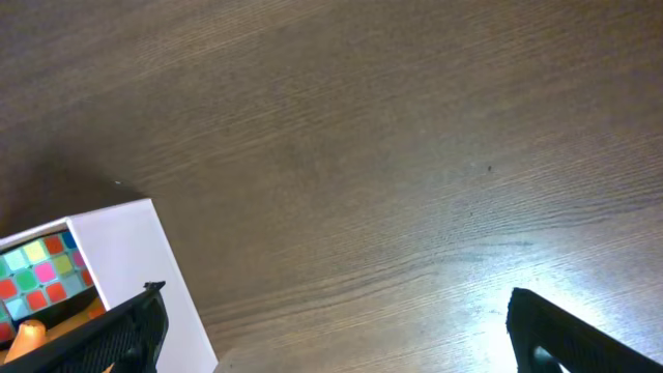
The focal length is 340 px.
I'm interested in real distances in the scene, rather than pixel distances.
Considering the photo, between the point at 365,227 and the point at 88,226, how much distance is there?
227mm

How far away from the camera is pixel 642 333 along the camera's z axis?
0.329 meters

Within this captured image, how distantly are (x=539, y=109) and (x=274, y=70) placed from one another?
0.825ft

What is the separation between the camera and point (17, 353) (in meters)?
0.259

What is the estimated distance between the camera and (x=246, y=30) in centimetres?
31.4

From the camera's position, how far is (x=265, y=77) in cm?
31.8

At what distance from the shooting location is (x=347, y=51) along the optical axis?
0.313 m

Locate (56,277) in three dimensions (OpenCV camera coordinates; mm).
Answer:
(-230, 78, 281)

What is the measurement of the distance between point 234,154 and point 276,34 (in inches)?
4.71

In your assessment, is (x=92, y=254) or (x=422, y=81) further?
(x=422, y=81)

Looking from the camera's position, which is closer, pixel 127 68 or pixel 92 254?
pixel 92 254

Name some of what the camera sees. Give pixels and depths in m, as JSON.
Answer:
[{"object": "cube", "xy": [37, 275], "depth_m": 0.281}]

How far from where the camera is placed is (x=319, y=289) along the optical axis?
0.335 meters

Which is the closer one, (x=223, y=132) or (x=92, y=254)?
(x=92, y=254)

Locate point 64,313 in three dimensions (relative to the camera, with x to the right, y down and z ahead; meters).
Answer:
(-0.230, 0.112, 0.290)

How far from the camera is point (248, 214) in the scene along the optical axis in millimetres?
330

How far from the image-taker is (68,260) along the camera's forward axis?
0.938 feet

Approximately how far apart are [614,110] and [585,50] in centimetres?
6.2
